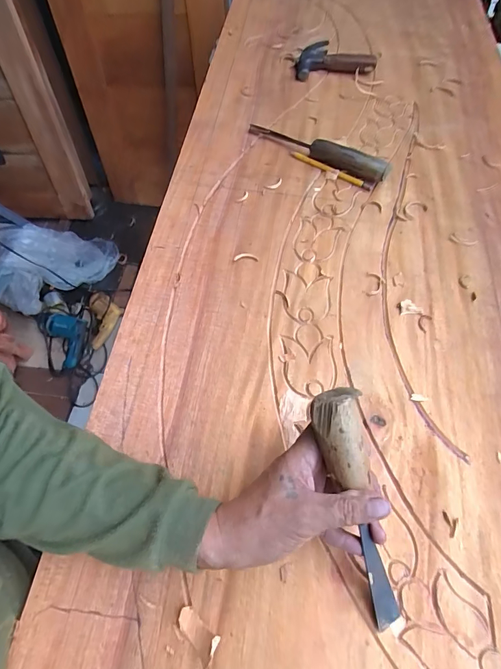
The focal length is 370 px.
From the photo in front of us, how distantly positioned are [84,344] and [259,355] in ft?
4.027

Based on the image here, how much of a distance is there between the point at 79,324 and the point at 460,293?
1.371 m

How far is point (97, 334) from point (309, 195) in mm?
1172

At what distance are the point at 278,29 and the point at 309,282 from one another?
0.662 meters

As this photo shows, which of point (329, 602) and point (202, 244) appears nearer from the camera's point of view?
point (329, 602)

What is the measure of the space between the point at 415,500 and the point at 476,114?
66.7cm

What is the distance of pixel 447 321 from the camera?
0.462 meters

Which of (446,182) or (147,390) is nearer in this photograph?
(147,390)

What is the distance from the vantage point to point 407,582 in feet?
1.098

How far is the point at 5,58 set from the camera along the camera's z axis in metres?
1.244

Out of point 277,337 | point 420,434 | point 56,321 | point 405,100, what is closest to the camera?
point 420,434

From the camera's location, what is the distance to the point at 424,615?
1.060 feet

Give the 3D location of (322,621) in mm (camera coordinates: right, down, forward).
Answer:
(63, 250, 321)

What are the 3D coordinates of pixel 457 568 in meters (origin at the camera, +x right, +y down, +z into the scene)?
(0.190, 0.215, 0.339)

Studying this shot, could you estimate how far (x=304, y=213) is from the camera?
55.1 cm

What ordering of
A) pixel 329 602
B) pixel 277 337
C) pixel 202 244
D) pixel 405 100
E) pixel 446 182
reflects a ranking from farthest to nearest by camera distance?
pixel 405 100 → pixel 446 182 → pixel 202 244 → pixel 277 337 → pixel 329 602

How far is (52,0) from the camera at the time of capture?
1164mm

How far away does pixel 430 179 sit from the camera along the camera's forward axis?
0.586m

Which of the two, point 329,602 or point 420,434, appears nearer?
point 329,602

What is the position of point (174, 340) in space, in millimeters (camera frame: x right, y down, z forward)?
(-92, 7, 451)

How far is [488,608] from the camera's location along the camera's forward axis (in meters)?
0.326

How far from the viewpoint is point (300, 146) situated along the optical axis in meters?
0.604

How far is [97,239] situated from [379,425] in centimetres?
161.6
